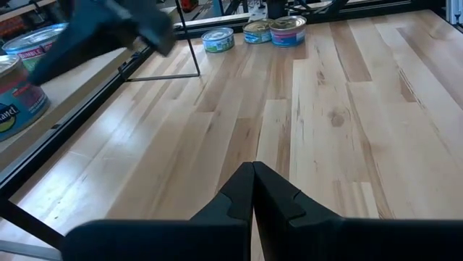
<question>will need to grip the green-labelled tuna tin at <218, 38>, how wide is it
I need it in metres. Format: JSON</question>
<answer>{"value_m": 0.081}</answer>
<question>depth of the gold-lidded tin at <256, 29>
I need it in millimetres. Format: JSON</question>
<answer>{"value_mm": 593}</answer>
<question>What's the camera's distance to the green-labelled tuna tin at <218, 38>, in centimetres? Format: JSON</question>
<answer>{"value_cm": 59.0}</answer>
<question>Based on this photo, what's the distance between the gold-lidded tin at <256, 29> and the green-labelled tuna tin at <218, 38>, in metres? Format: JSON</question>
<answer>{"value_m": 0.100}</answer>
